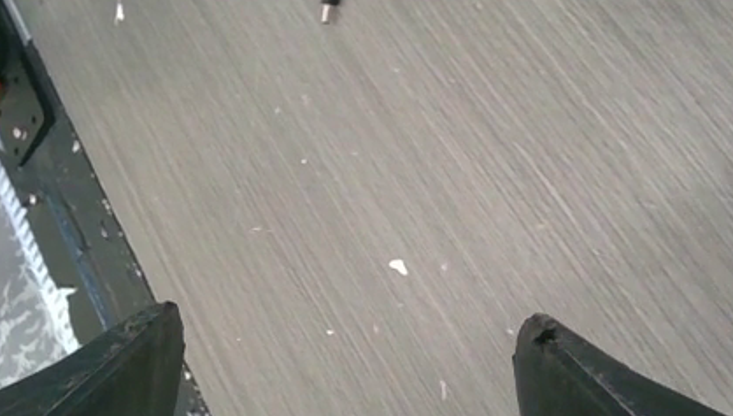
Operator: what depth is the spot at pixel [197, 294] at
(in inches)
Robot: 19.4 inches
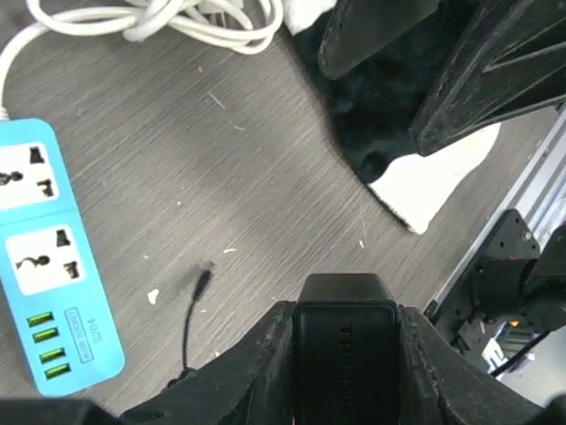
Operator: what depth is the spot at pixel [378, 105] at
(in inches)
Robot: 17.3 inches
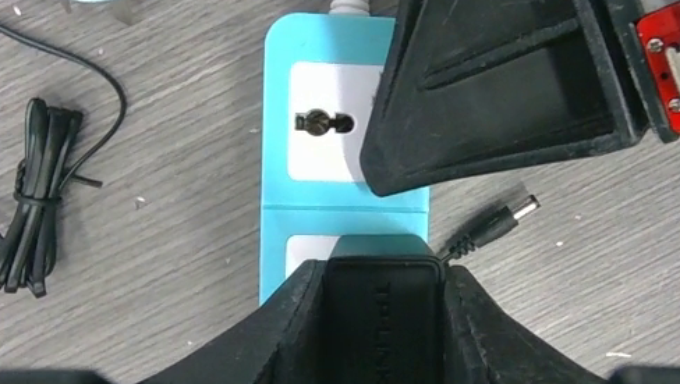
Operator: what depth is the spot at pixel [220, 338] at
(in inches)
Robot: 3.8 inches
